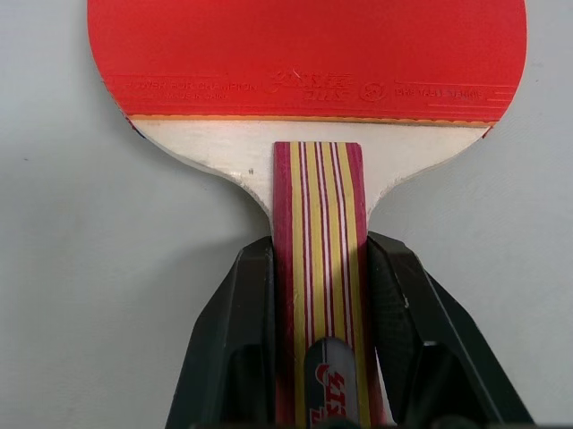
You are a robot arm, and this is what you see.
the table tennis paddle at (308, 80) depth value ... 0.107 m
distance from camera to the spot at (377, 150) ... 0.104 m
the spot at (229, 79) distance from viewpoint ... 0.105 m
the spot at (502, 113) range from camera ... 0.110 m
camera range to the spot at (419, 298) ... 0.065 m
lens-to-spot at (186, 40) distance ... 0.106 m
